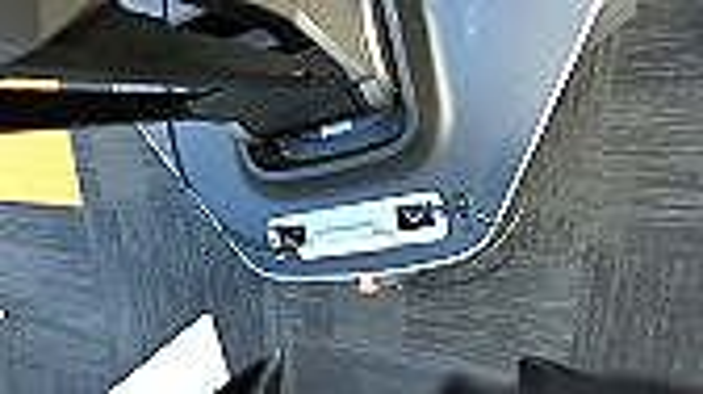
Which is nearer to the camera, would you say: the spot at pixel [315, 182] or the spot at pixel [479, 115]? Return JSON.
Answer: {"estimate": "spot at pixel [479, 115]"}
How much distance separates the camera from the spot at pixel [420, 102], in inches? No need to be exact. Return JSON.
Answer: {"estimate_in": 16}
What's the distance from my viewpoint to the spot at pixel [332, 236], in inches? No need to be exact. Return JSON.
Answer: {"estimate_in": 17}
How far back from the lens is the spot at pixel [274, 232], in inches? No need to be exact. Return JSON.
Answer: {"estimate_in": 19}
